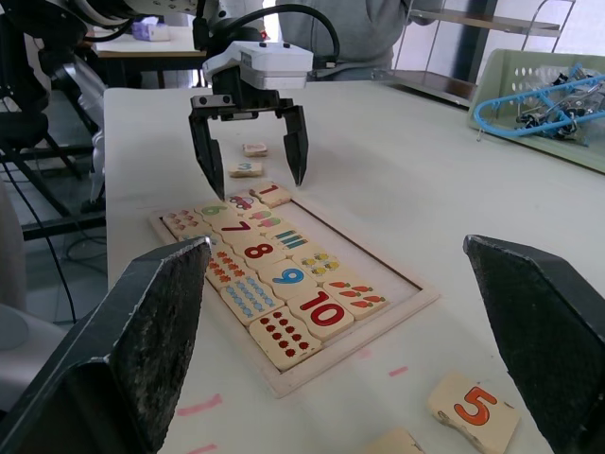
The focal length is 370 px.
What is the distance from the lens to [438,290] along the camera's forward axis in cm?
24.3

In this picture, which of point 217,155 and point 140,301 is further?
point 217,155

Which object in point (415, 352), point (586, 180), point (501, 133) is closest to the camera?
point (415, 352)

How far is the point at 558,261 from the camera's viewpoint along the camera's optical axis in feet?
0.242

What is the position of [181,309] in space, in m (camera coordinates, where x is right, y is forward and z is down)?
(-0.027, 0.082, 0.018)

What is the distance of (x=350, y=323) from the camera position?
0.212 m

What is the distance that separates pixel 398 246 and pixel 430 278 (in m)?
0.041

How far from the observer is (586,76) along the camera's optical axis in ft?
1.789

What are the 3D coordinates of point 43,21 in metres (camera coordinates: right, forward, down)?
(-0.234, 0.330, -0.189)

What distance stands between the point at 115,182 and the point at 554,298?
15.31 inches

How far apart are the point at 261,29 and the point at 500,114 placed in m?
0.405

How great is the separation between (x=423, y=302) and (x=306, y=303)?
75mm

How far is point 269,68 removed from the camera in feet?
0.844

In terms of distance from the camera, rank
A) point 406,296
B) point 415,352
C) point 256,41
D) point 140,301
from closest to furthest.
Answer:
point 140,301 < point 415,352 < point 406,296 < point 256,41

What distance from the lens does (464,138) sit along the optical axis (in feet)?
1.709

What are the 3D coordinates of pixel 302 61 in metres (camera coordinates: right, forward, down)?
(0.002, 0.264, -0.120)

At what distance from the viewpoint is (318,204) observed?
1.114 feet

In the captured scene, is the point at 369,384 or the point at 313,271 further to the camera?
the point at 313,271

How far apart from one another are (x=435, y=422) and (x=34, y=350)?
0.386 metres

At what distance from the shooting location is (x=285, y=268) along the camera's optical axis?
0.829ft

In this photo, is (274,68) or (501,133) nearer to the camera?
(274,68)

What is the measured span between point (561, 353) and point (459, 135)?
52.7cm

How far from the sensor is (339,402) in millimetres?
175
